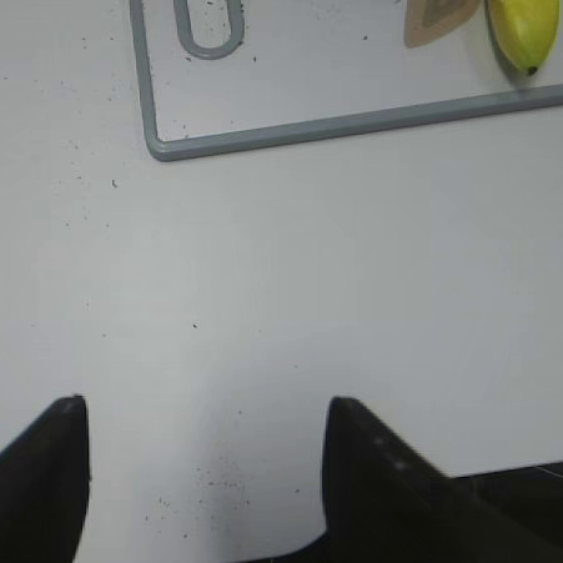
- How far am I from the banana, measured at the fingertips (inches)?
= 12.6
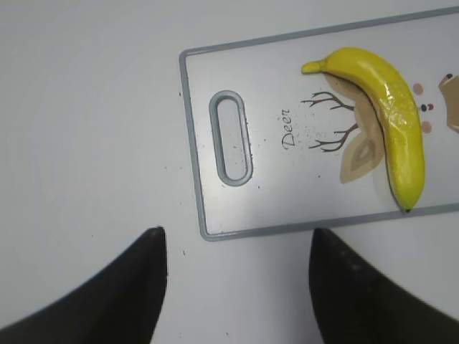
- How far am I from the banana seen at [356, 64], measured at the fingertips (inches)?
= 11.9
